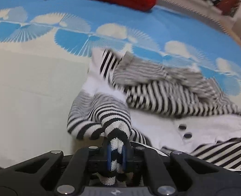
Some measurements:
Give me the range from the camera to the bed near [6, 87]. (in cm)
It's roughly 39.1 cm from the lens.
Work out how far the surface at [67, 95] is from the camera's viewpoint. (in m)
It's about 0.427 m away.
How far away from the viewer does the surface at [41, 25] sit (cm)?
Close to 62.6 cm.
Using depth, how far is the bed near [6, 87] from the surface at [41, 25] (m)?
Around 0.368 m.
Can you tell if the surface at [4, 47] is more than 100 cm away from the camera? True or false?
false
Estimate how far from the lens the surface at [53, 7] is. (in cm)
It's 75.9 cm away.
